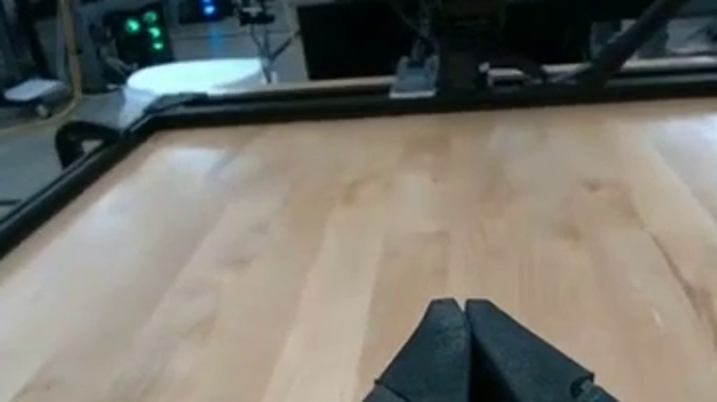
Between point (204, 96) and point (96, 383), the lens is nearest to point (96, 383).
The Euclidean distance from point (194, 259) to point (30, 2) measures 463.1 cm.
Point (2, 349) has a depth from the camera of 41.1 cm.
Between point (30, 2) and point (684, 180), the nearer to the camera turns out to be point (684, 180).
